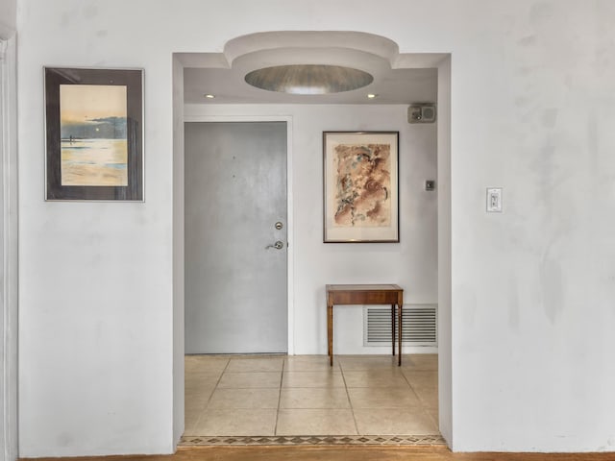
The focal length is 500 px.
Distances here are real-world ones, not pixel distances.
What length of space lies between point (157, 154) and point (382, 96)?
2225mm

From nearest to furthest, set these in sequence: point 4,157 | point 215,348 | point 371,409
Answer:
point 4,157 → point 371,409 → point 215,348

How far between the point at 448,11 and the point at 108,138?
70.6 inches

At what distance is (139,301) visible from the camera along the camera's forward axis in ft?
8.16

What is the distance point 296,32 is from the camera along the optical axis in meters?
2.48

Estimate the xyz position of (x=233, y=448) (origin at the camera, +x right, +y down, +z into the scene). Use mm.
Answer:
(-383, 1125, 2572)

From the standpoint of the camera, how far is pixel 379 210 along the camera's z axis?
14.4ft

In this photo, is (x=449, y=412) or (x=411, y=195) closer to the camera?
(x=449, y=412)

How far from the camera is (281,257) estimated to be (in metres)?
4.42

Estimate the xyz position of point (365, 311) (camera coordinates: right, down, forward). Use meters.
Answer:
(0.51, 0.71, 4.39)

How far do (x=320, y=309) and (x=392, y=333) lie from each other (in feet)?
2.16

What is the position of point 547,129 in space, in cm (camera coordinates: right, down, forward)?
(121, -51, 251)

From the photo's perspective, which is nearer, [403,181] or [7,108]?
[7,108]

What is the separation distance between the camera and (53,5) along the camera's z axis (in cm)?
241

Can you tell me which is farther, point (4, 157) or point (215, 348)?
point (215, 348)

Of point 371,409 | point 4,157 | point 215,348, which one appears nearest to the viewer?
point 4,157

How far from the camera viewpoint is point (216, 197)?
14.5 feet

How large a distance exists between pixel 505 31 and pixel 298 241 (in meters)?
2.44

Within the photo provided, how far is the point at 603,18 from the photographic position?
251 cm

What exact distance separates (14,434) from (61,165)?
1.33 meters

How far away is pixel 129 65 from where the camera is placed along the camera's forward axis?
2.45 m

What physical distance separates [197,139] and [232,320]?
5.31 ft

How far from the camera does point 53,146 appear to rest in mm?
2436
